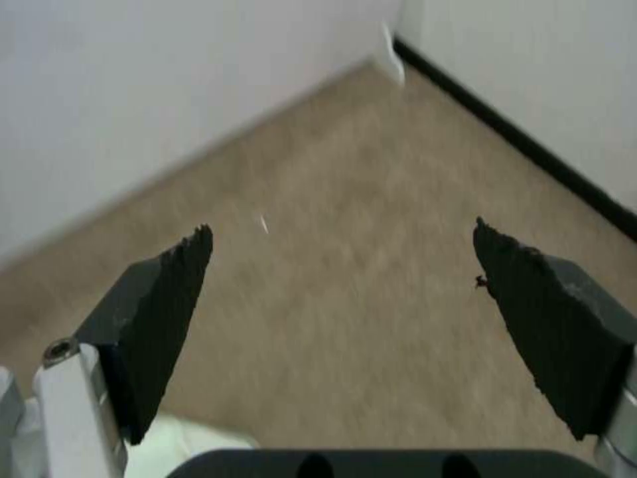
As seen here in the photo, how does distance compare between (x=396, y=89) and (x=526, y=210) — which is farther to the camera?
(x=396, y=89)

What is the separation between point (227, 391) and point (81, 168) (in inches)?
16.82

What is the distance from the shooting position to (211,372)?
2.024 ft

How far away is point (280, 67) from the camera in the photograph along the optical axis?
854 mm

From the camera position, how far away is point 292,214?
813mm

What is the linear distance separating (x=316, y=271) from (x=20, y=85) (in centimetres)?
56.2

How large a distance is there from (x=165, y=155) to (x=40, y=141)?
227mm

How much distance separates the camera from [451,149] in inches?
38.55

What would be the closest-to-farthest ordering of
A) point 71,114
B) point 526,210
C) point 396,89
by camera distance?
point 71,114, point 526,210, point 396,89

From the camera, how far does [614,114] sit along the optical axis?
2.735ft

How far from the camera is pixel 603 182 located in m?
0.909

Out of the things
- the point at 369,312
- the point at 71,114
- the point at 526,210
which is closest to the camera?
the point at 71,114

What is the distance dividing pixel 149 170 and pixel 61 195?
166 millimetres

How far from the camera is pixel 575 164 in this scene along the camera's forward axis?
941 mm

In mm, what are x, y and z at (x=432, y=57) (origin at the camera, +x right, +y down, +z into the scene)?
(396, -486, 1145)

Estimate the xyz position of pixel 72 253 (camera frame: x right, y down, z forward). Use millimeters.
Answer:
(-526, 23, 674)

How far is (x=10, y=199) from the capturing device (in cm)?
56.1

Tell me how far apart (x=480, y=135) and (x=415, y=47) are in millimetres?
359

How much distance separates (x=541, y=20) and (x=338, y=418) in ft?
3.051

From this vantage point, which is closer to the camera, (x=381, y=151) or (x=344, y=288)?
(x=344, y=288)

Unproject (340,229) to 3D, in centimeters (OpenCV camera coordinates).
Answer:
(4.7, -1.8, 80.3)

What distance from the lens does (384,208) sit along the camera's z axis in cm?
84.6

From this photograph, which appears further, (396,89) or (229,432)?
(396,89)
